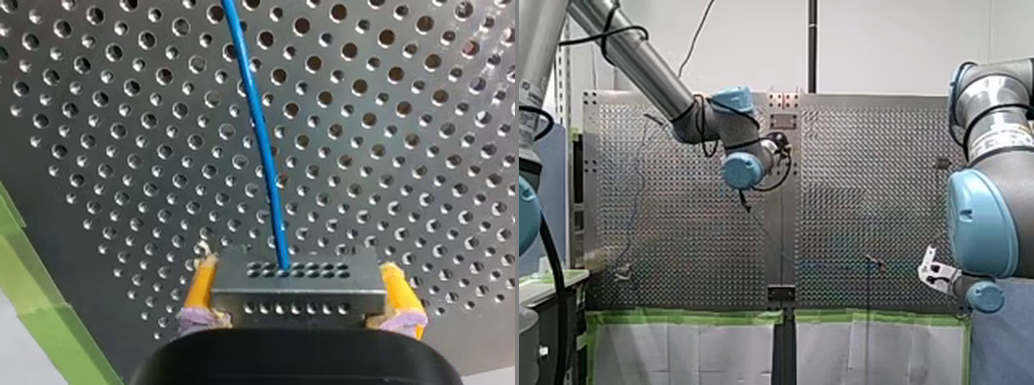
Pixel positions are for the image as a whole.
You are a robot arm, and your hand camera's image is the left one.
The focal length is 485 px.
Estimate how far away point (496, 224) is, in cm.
30.6
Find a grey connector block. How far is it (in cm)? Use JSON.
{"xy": [296, 277], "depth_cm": 12.3}
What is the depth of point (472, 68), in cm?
26.1
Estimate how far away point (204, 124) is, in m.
0.282
